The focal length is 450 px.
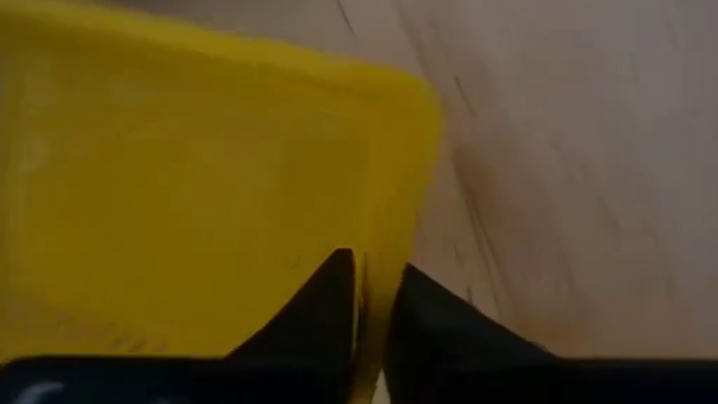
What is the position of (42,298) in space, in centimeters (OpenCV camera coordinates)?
(-12.1, 3.7, 16.4)

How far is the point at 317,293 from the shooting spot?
0.260 feet

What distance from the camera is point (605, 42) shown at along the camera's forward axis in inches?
4.77

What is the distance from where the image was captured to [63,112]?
0.485 ft

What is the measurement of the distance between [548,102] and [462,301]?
73 millimetres

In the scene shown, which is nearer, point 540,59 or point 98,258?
point 540,59

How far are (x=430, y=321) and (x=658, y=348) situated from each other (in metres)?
0.103

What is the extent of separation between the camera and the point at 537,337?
14.0 cm

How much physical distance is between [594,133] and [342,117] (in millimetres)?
70

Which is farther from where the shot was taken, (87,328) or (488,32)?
(87,328)

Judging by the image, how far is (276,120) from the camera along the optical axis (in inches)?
5.42

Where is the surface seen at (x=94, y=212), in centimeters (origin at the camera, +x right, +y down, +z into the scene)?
(-9.4, 0.4, 15.4)

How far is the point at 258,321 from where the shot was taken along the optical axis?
0.151m

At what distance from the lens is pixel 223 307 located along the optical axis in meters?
0.152

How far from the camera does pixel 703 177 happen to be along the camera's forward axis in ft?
0.409

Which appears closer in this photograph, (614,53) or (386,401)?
(614,53)

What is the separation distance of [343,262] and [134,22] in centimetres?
10.6

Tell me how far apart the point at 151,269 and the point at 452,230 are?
10.3cm

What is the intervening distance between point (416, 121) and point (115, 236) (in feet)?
0.364

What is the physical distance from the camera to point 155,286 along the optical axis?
0.155 metres

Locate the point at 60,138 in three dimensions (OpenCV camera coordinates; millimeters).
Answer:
(-105, -22, 150)
